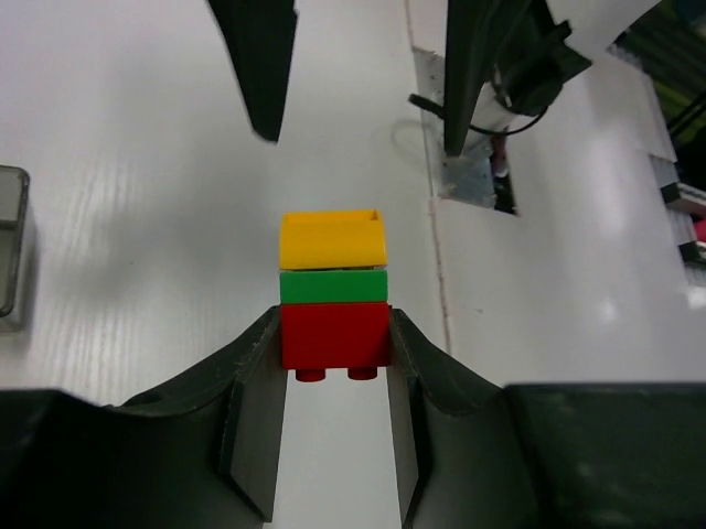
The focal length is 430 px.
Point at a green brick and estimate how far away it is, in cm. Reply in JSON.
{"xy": [317, 285], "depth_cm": 12.6}
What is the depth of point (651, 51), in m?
3.00
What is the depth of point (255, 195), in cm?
35.9
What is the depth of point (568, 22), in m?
0.35
